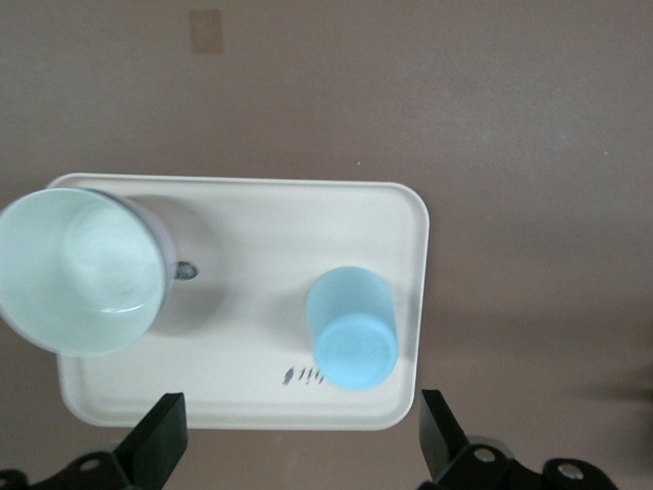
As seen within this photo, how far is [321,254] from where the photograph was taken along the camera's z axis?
32.8cm

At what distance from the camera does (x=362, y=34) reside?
0.291 meters

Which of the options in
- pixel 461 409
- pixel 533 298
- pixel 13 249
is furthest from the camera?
pixel 461 409

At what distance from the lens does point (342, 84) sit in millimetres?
299

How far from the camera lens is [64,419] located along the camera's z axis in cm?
35.6

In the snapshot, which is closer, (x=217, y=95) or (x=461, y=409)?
(x=217, y=95)

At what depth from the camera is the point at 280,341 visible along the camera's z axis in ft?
1.129

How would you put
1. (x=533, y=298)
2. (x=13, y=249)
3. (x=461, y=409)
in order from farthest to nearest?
1. (x=461, y=409)
2. (x=533, y=298)
3. (x=13, y=249)

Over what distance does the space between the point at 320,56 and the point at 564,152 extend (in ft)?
0.680

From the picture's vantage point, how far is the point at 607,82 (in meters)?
0.304

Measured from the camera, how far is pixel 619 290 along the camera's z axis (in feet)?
1.126

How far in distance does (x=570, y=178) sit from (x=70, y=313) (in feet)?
1.350

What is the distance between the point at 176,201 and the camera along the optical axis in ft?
1.030

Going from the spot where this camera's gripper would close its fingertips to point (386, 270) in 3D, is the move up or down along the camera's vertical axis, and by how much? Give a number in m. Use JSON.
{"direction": "up", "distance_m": 0.045}

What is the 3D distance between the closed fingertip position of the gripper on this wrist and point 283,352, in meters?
0.187

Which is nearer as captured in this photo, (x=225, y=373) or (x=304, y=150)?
(x=304, y=150)

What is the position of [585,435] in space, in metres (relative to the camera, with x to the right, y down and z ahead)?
(0.244, 0.178, 0.375)

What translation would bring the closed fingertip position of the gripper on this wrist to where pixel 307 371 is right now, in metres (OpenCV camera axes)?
(-0.009, 0.046, 0.187)

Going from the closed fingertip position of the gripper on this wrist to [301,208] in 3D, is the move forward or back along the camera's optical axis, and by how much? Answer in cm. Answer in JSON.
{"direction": "forward", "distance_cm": 15.4}

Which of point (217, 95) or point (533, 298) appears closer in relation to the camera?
point (217, 95)

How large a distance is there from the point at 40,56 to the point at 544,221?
1.350 ft

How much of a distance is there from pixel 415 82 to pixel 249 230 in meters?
0.173

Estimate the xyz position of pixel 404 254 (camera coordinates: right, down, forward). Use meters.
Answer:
(0.062, 0.004, 0.329)

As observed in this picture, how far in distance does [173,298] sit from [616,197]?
37.9 cm

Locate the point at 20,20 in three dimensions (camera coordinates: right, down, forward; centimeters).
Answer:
(-22.2, -16.4, 28.4)

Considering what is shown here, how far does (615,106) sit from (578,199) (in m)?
0.075

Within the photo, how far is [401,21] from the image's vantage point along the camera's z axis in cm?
29.0
